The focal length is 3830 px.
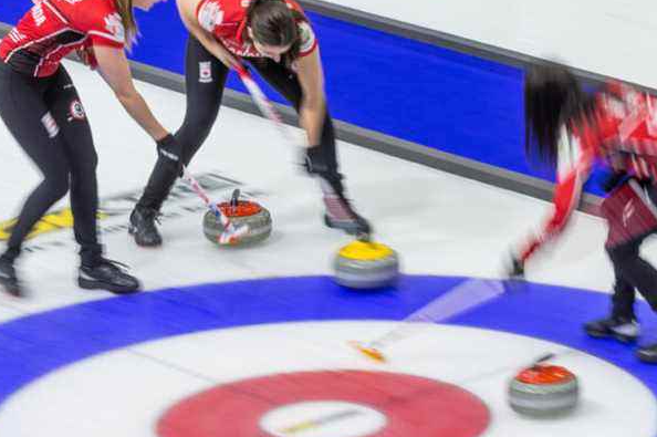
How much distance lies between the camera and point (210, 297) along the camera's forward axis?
14925 millimetres

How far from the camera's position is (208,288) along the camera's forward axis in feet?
49.5

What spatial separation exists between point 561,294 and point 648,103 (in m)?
2.12

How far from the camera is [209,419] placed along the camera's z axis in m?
12.7

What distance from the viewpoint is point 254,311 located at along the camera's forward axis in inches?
577

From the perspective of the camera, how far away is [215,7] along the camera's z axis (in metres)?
15.0

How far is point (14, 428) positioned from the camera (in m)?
12.6

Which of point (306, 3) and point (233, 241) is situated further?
point (306, 3)

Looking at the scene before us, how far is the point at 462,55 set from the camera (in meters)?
17.8

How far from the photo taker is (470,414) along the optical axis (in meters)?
12.9

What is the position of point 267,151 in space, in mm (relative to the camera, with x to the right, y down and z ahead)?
(-295, -324, 18421)

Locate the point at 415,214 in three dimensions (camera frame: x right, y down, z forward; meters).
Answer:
(0.38, -0.02, 16.89)

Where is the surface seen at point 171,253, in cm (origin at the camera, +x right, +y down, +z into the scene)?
(-65, 15, 1580)

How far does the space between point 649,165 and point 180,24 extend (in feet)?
23.6

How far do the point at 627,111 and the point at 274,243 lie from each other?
135 inches

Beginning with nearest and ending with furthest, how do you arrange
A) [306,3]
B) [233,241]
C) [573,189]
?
[573,189] → [233,241] → [306,3]

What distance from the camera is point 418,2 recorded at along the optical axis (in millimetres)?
19899

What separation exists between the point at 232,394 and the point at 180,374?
1.35ft

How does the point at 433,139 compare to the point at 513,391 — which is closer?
the point at 513,391

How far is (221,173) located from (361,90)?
1.19 m

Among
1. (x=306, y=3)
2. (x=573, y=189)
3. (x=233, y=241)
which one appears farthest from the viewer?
(x=306, y=3)

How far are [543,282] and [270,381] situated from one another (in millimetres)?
2215

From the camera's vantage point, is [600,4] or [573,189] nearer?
[573,189]
